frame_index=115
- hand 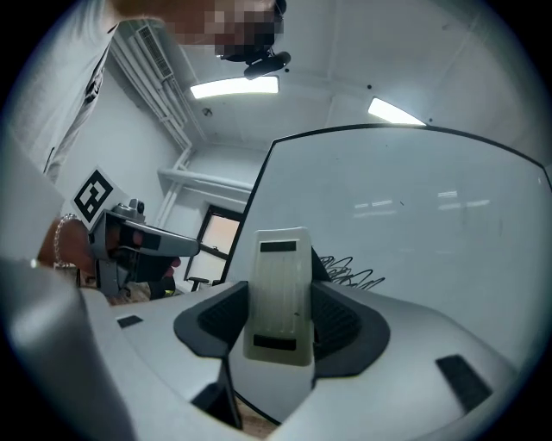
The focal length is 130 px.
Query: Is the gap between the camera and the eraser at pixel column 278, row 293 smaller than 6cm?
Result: no
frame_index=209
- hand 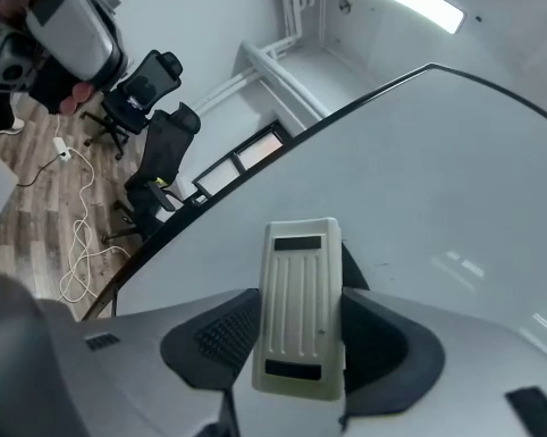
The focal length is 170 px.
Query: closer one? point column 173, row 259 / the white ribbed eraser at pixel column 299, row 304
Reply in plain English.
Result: It's the white ribbed eraser at pixel column 299, row 304.
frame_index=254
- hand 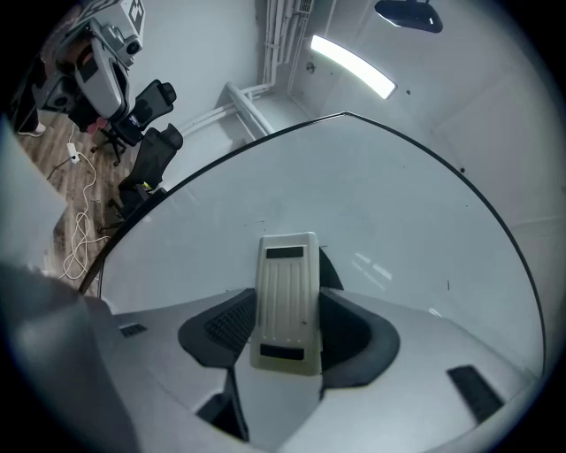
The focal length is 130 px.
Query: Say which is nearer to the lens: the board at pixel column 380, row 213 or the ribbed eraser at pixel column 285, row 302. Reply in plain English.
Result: That's the ribbed eraser.
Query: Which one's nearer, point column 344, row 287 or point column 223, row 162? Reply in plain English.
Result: It looks like point column 344, row 287 is nearer.
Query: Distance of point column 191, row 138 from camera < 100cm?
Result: no
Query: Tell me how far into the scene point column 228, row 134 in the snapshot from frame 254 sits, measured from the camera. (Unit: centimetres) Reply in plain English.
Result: Looks like 207.3cm.
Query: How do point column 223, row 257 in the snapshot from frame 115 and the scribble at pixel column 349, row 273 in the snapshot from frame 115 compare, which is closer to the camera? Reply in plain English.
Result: Pretty sure it's the scribble at pixel column 349, row 273 in the snapshot from frame 115.
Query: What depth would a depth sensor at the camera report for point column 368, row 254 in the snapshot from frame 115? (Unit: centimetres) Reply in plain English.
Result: Close to 21.5cm.
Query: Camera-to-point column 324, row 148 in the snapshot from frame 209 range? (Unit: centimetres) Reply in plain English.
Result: The camera is 22.3cm from point column 324, row 148 in the snapshot from frame 209.
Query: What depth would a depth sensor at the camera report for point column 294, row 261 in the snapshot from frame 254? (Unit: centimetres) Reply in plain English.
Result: Point column 294, row 261 in the snapshot from frame 254 sits about 10.1cm away.
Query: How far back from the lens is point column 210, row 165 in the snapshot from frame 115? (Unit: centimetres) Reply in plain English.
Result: About 236.0cm.
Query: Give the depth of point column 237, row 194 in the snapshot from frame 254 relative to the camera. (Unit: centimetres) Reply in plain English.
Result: Point column 237, row 194 in the snapshot from frame 254 sits about 20.7cm away.
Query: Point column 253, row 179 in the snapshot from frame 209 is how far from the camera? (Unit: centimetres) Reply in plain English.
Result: About 26.1cm from the camera.
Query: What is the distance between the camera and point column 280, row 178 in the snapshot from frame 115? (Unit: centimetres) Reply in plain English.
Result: Somewhere near 40.1cm.
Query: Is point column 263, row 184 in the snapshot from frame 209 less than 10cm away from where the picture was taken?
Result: no
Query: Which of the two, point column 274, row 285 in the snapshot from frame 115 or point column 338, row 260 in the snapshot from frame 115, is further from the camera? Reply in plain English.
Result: It's point column 338, row 260 in the snapshot from frame 115.
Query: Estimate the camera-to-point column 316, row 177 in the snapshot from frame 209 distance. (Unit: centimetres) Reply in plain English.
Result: 20.5cm from the camera.
